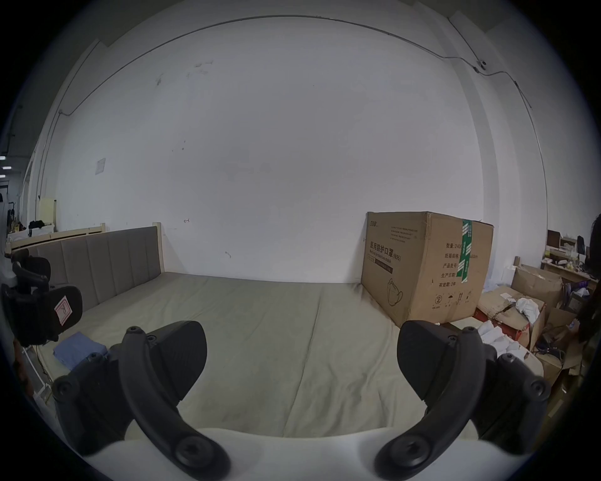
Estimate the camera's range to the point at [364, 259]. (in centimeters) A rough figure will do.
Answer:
I'd estimate 115 cm.
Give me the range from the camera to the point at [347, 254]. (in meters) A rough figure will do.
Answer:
About 1.18 m.
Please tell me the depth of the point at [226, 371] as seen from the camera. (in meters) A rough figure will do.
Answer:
The depth is 0.39 m.
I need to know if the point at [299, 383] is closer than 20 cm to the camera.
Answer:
nope
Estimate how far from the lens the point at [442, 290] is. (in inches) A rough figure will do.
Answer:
Around 23 in.
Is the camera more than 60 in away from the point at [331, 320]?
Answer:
nope
